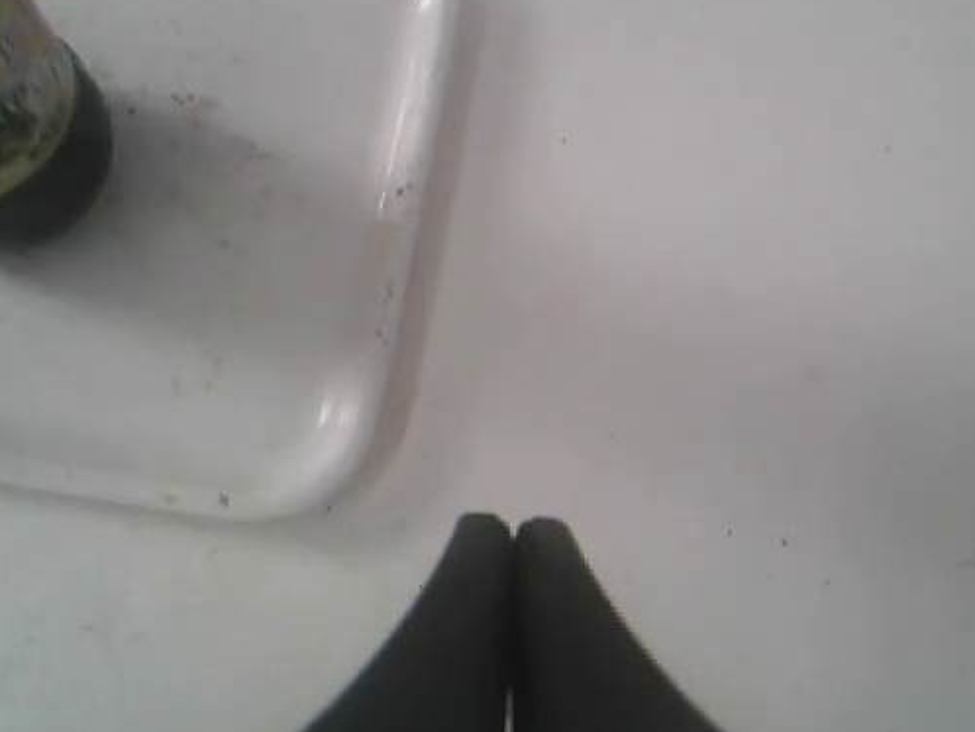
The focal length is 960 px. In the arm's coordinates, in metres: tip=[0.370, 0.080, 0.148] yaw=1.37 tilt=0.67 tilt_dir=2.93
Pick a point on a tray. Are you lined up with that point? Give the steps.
Tray: pixel (187, 356)
Where the gripper would land if it went straight down: (493, 625)
Gap right in the image ≈ -0.088 m
Gap up in the image ≈ 0.072 m
Image right, in the arm's axes = (cos(yaw), sin(yaw)) = (cos(1.37), sin(1.37)) = (0.199, 0.980)
Image up, in the arm's axes = (-sin(yaw), cos(yaw)) = (-0.980, 0.199)
Move = gap right × image right + gap up × image up = -0.088 × (0.199, 0.980) + 0.072 × (-0.980, 0.199) = (-0.088, -0.072) m
Target = tip + move = (0.370, 0.080) + (-0.088, -0.072) = (0.282, 0.008) m
Distance to move = √((-0.088)² + (-0.072)²) = 0.114 m
Lined up (within 0.02 m)? 0.114 ≥ 0.02, so no
